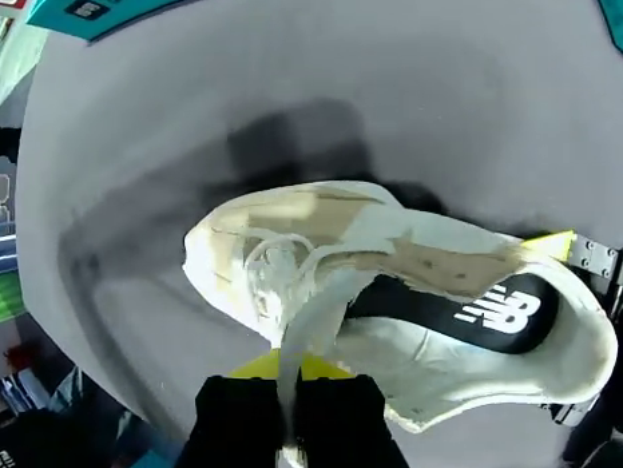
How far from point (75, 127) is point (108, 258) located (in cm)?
22.0

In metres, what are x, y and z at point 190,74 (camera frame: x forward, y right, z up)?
(0.229, -0.117, 0.160)

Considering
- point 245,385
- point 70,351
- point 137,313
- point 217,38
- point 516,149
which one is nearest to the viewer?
point 245,385

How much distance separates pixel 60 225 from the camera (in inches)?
12.92

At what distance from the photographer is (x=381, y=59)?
18.5 centimetres

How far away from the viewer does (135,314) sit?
288mm

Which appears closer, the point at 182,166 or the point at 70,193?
the point at 182,166

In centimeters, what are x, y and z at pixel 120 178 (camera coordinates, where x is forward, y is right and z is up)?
(26.9, -21.9, 6.7)

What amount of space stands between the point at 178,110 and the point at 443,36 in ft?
0.81

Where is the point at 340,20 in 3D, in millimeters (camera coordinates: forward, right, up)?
(187, 25, 179)

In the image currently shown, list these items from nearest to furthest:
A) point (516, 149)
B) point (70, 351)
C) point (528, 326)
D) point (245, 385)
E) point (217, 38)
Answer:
point (245, 385) < point (528, 326) < point (516, 149) < point (217, 38) < point (70, 351)

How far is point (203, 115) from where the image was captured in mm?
231

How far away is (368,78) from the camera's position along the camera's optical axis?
0.19 m

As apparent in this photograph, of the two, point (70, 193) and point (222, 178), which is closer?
point (222, 178)

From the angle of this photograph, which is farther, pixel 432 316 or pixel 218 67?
pixel 218 67

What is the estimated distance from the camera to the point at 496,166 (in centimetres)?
17.3

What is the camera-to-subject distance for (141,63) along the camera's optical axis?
0.25 metres

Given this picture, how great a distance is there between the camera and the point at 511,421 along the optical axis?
184 millimetres

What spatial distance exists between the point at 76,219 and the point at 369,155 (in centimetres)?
40.0

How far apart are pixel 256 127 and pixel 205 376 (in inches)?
10.21

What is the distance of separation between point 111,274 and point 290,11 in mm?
358

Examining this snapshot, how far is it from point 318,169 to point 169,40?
23.5cm

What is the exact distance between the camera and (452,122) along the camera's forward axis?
178 mm
